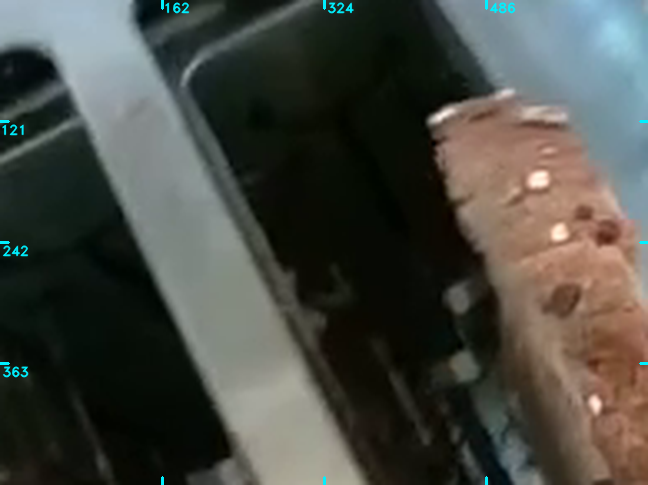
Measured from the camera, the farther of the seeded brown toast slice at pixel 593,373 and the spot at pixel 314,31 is the spot at pixel 314,31.
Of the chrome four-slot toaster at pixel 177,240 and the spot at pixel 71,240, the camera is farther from the spot at pixel 71,240.
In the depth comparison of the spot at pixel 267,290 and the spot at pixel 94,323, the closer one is the spot at pixel 267,290.
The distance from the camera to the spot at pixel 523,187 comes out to 0.116 m.
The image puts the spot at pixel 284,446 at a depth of 0.123 m.
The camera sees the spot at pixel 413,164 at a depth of 0.190 m.
